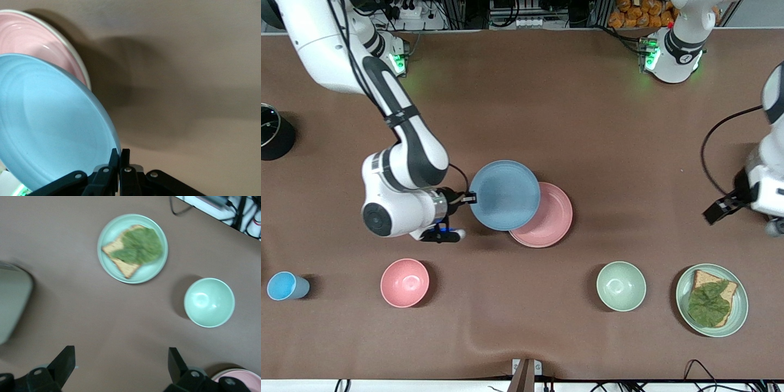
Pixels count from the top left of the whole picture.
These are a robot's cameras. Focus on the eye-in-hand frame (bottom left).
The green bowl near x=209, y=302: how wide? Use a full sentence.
The green bowl near x=209, y=302 is approximately 13.7 centimeters in width.
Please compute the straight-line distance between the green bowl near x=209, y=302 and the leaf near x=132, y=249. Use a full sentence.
The green bowl near x=209, y=302 and the leaf near x=132, y=249 sit about 27.3 centimeters from each other.
